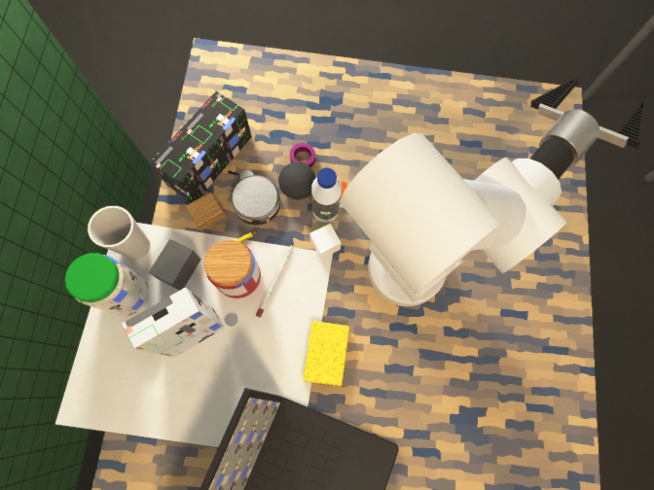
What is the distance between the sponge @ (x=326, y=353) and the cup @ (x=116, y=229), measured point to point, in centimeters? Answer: 40.2
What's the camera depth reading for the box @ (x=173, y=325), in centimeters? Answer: 65.3
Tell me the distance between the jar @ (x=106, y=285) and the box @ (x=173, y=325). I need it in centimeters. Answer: 13.6
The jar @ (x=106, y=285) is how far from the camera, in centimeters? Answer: 71.4
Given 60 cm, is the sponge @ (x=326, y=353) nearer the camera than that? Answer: no
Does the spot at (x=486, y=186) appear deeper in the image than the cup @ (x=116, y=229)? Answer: no
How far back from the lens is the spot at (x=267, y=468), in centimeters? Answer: 76.4
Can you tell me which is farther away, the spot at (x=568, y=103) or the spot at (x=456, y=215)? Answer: spot at (x=568, y=103)
